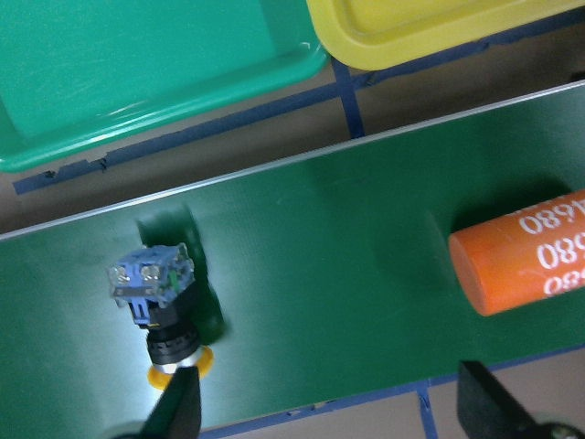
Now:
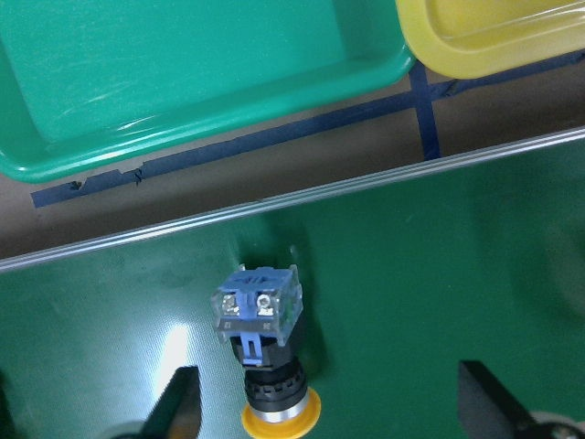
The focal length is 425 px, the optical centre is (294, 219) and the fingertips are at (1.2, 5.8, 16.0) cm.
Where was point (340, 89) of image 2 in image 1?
[266, 83]
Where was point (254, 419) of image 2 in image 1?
[157, 373]
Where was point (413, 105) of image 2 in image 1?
[338, 95]
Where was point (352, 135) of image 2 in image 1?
[286, 123]
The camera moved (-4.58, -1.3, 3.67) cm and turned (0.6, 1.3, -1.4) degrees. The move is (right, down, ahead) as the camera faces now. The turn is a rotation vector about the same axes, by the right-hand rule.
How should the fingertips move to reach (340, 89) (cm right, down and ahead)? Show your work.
In image 1: (266, 83)
Lens distortion: small
With the camera's turn undone = (266, 83) rotated by (-0.6, -1.3, 1.4) degrees = (260, 87)
Parallax in x = 260 - 340 = -80 px
Pixels from centre = 260 - 294 = -34 px
Depth = (focal length * move right - pixels from centre * move ahead) / parallax = (425 * (-4.58) - (-34) * 3.67) / (-80) = (-1946.5 - (-124.78)) / (-80) = -1821.72 / (-80) = 22.8 cm
Right of the camera = (x - centre x) * depth / focal length = (340 - 294) * 22.8 / 425 = 2.5 cm
Down from the camera = (y - centre y) * depth / focal length = (89 - 219) * 22.8 / 425 = -7.0 cm
From the fingertips = (right, down, depth) - fingertips = (2.5, -7.0, 22.8) - (1.2, 5.8, 16.0) = (1.3, -12.8, 6.8) cm
Between the fingers? no
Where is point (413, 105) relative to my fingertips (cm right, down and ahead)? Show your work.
In image 1: (338, 95)
Lens distortion: small
With the camera's turn undone = (338, 95) rotated by (-0.6, -1.3, 1.4) degrees = (331, 101)
Parallax in x = 331 - 413 = -82 px
Pixels from centre = 331 - 294 = 37 px
Depth = (focal length * move right - pixels from centre * move ahead) / parallax = (425 * (-4.58) - 37 * 3.67) / (-82) = (-1946.5 - 135.79) / (-82) = -2082.29 / (-82) = 25.4 cm
Right of the camera = (x - centre x) * depth / focal length = (413 - 294) * 25.4 / 425 = 7.1 cm
Down from the camera = (y - centre y) * depth / focal length = (105 - 219) * 25.4 / 425 = -6.8 cm
From the fingertips = (right, down, depth) - fingertips = (7.1, -6.8, 25.4) - (1.2, 5.8, 16.0) = (5.9, -12.6, 9.4) cm
Between the fingers? no
